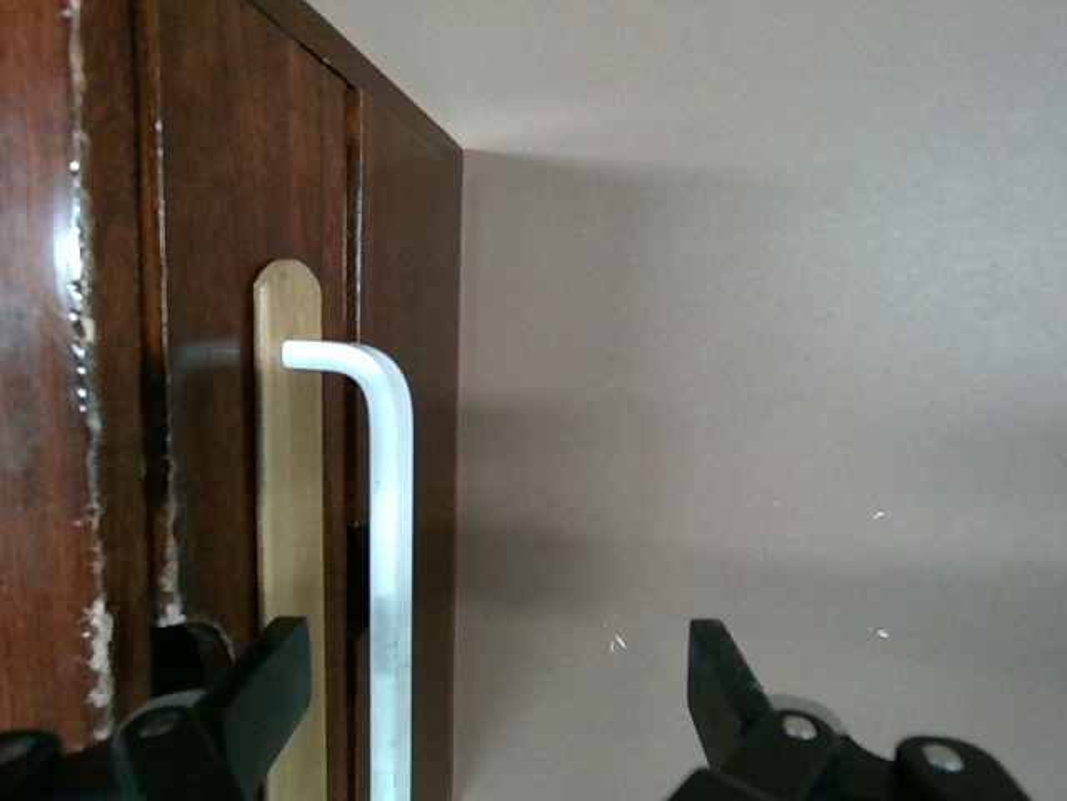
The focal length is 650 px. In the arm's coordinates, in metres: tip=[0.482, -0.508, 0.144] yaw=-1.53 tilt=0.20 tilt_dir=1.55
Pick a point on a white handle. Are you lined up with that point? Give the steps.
White handle: at (360, 362)
Spot straight below the gripper: (580, 511)
Gap right in the picture: about -0.033 m
Gap up in the picture: about 0.074 m
Picture right, in the arm's axes = (cos(yaw), sin(yaw)) = (cos(-1.53), sin(-1.53)) = (0.041, -0.999)
Picture up, in the arm's axes = (-sin(yaw), cos(yaw)) = (0.999, 0.041)
Move = gap right * picture right + gap up * picture up = -0.033 * (0.041, -0.999) + 0.074 * (0.999, 0.041) = (0.073, 0.036) m
New position = tip + move = (0.482, -0.508) + (0.073, 0.036) = (0.555, -0.472) m
Distance to move = sqrt(0.073^2 + 0.036^2) = 0.081 m
Lined up (within 0.02 m)? 0.081 >= 0.02, so no
